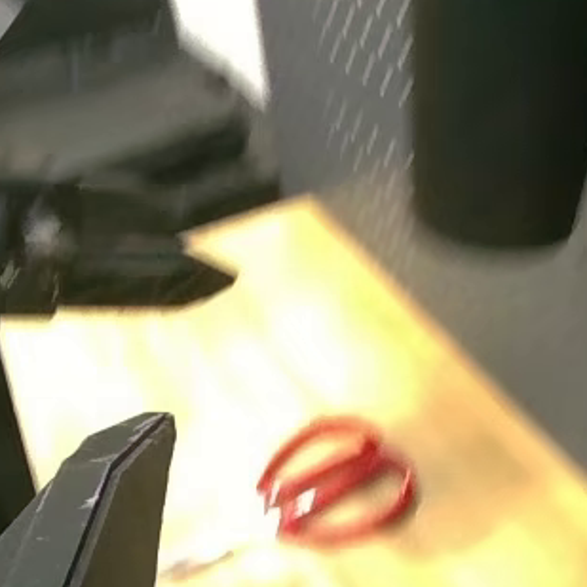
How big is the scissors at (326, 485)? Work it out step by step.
Physical size ≈ 8.2 cm
Edges: (273, 512), (394, 452)
Size in pixels = √((394 − 273)² + (512 − 452)²) = 135 px
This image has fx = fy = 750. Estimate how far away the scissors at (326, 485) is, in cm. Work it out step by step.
Distance from the camera = focal length × physical size ÷ size in pixels = 750 × 8.2 ÷ 135 = 45.6 cm
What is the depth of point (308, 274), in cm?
61.8
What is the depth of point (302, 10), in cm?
56.2
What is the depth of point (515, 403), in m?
0.48
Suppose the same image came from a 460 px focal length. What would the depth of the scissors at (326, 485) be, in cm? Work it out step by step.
Distance from the camera = focal length × physical size ÷ size in pixels = 460 × 8.2 ÷ 135 = 27.9 cm
